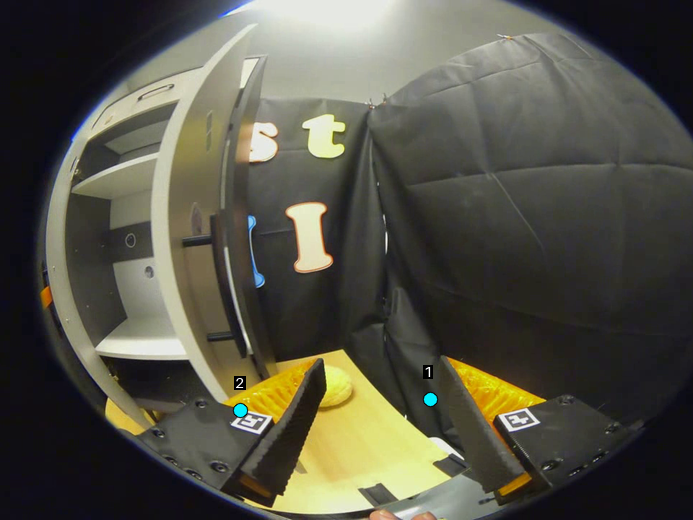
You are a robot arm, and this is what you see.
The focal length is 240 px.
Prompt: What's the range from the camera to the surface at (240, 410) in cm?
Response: Roughly 6.9 centimetres

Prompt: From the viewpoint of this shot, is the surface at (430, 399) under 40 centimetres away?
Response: No

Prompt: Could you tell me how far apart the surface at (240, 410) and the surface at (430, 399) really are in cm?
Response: Roughly 108.5 centimetres

